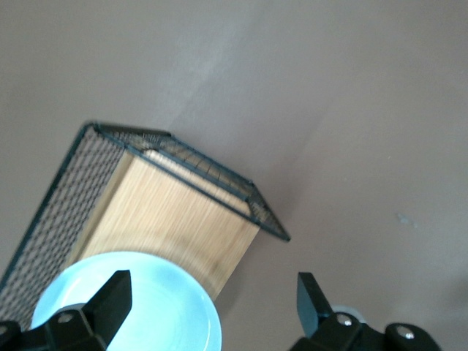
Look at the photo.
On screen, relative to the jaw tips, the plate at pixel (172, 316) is lower.
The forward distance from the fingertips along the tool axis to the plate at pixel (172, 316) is 11.5 cm.
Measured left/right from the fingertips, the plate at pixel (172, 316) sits 5.3 cm left.
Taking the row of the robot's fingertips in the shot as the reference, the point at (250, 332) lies below it.
